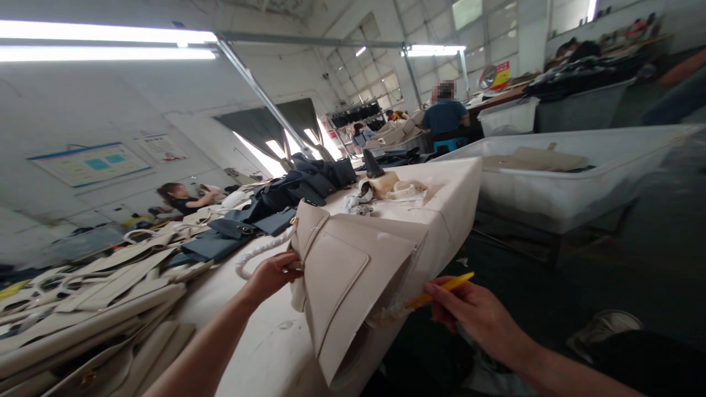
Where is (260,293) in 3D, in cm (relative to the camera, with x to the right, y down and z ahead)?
(-15.1, 19.5, 27.6)

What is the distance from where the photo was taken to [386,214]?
0.57 m

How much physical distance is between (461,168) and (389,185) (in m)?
0.30

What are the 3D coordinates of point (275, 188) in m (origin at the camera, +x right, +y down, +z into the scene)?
(-0.438, -0.088, 0.948)

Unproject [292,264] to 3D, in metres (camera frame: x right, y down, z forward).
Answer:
(-0.120, 0.159, 0.327)

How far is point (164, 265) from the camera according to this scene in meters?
0.84

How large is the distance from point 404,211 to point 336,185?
2.072 feet

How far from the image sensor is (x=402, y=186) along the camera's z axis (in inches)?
24.52

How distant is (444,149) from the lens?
267.5 centimetres

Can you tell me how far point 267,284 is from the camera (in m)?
0.28

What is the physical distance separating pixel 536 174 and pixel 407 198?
0.48m

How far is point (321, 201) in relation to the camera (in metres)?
0.94

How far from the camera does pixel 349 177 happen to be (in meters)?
1.02

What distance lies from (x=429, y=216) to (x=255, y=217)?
895 millimetres

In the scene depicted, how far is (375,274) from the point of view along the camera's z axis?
219mm

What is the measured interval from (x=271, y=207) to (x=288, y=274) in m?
0.78

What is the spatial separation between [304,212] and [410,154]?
1.25m

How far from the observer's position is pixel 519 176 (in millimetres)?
674
